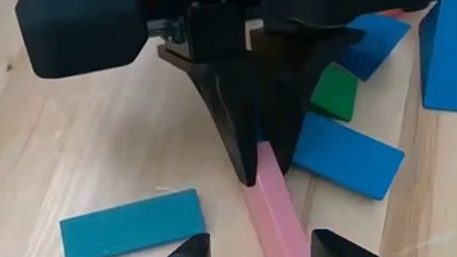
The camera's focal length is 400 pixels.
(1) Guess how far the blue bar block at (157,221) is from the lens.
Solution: About 20.6 cm.
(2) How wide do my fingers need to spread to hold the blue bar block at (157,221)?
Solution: Looks like 2.3 cm.
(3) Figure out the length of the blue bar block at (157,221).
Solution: I'd put the blue bar block at (157,221) at 7.1 cm.
